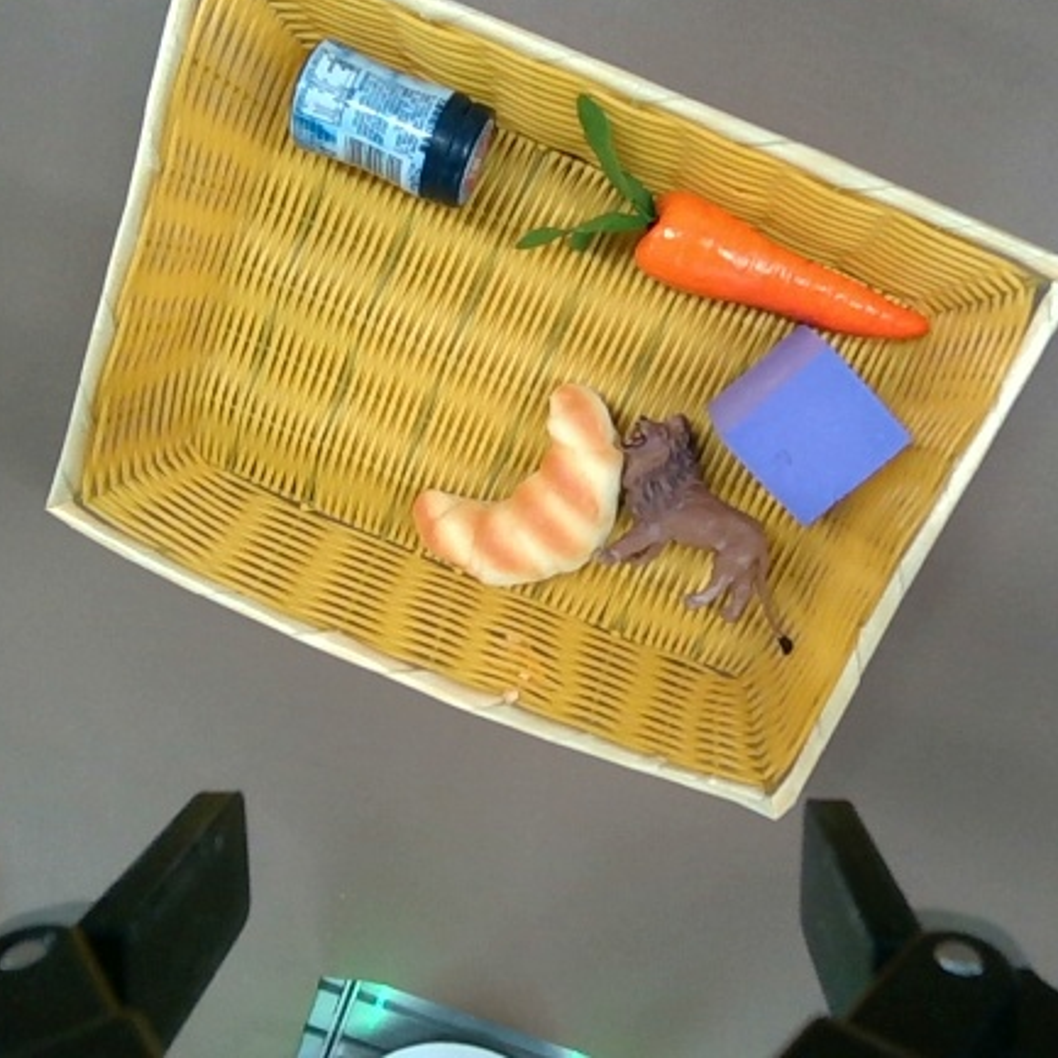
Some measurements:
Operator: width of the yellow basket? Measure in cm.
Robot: 38.0
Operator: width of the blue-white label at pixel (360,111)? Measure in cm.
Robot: 5.8
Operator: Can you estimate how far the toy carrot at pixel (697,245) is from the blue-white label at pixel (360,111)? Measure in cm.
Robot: 15.5
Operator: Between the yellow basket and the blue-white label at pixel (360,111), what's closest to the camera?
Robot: blue-white label
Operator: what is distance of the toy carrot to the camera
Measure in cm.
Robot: 42.0
